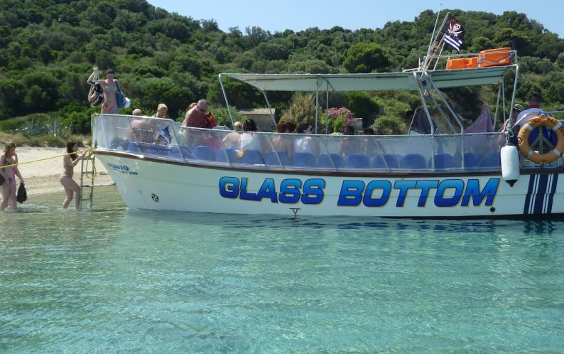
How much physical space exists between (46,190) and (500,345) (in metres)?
16.3

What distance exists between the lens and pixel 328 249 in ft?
27.8

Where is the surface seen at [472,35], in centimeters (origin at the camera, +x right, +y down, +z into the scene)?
(2255, -1668, 6571)

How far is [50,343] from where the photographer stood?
4.93 m

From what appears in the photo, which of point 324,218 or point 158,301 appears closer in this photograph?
point 158,301

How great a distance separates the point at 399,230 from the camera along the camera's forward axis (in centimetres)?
981

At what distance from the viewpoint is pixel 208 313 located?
18.5 ft

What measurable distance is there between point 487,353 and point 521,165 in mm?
6531

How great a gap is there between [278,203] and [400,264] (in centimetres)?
383

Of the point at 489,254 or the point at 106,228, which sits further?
the point at 106,228

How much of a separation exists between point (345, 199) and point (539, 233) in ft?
11.2

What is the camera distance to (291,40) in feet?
237

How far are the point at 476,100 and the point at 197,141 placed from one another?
2456 cm

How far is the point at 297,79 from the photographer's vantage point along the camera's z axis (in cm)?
1184

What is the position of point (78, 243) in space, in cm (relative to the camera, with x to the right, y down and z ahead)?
(-327, 107, 896)

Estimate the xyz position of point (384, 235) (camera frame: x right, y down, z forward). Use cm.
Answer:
(173, 98, 941)

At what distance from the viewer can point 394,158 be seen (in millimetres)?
10623

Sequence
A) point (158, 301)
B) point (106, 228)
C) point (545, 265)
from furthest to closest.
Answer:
point (106, 228) > point (545, 265) > point (158, 301)

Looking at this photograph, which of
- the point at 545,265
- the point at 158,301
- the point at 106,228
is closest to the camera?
the point at 158,301

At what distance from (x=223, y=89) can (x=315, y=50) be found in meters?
53.7

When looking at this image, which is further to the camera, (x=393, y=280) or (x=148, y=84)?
(x=148, y=84)

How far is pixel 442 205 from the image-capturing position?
10.5 m

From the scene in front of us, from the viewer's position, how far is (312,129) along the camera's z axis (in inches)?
496
